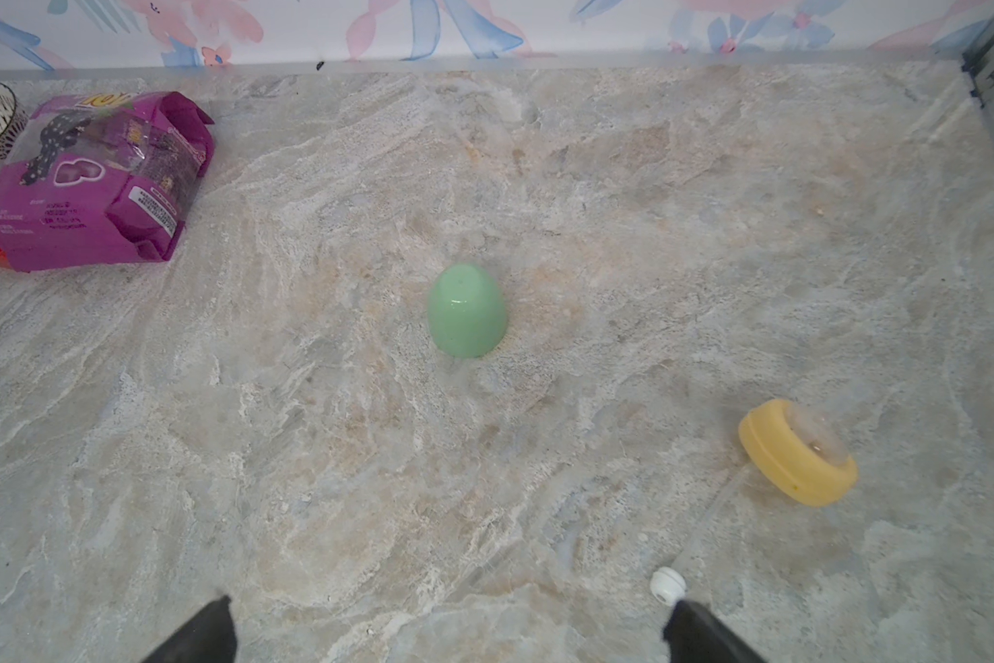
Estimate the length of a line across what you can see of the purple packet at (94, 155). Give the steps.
True size ≈ 14.3 cm
Opposite edges: (92, 96), (98, 263)
Size in pixels = sqrt((98 - 92)^2 + (263 - 96)^2) = 167 px
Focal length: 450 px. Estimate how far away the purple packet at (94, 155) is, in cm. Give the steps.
Depth = focal length * true size / size in pixels = 450 * 14.3 / 167 = 38.5 cm
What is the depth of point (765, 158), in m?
0.389
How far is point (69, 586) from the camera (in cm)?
31.5
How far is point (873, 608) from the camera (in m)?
0.263
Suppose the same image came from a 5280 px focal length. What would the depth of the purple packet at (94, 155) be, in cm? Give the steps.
Depth = focal length * true size / size in pixels = 5280 * 14.3 / 167 = 452.1 cm
